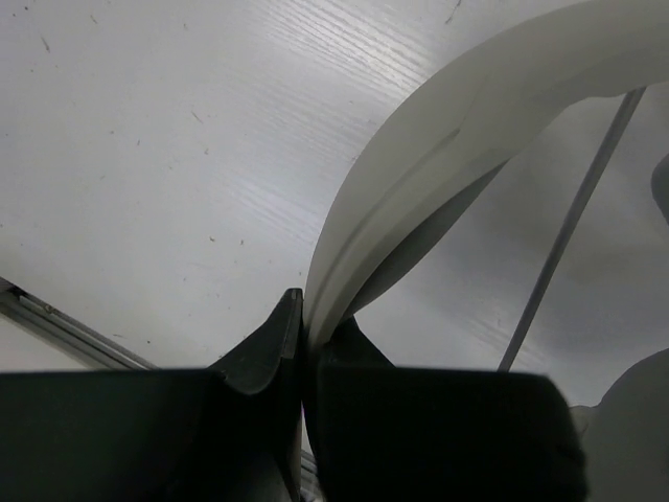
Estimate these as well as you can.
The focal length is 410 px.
Looking through the camera, point [618, 431] is about 146 millimeters away.
Between point [436, 205] and point [353, 183], the lens is nearest to point [436, 205].
Between point [230, 270] and point [603, 157], the one more in the foreground is point [603, 157].
From the viewpoint of this photo, point [566, 307] is 276 millimeters away.
Point [317, 40] lies at roughly 251 millimeters from the camera.
